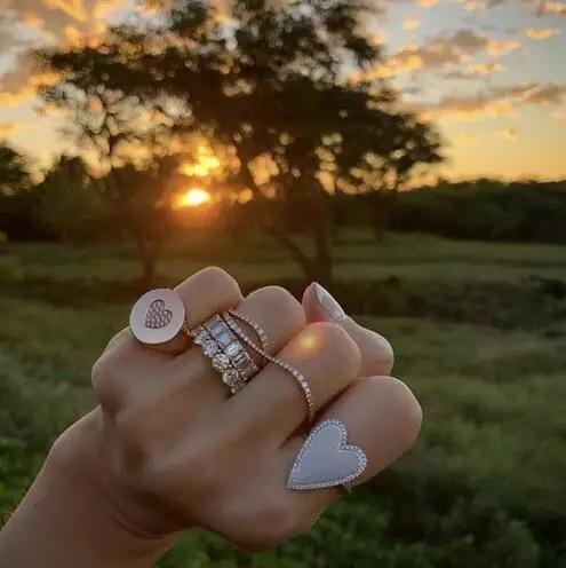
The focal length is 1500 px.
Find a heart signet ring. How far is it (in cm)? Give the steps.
Location: (157, 316)
Endpoints: (135, 337), (178, 297)
Span in the image = √((178 - 135)² + (337 - 297)²) = 59 px
True span ≈ 1.5 cm
Depth = focal length × true span / span in the image = 1500 × 1.5 / 59 = 38.1 cm
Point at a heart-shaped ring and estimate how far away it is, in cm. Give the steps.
Location: (326, 458)
Endpoints: (288, 487), (356, 446)
Span in the image = √((356 - 288)² + (487 - 446)²) = 79 px
True span ≈ 2.0 cm
Depth = focal length × true span / span in the image = 1500 × 2.0 / 79 = 38.0 cm
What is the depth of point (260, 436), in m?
0.376
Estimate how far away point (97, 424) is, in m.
0.410
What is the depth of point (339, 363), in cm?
38.4
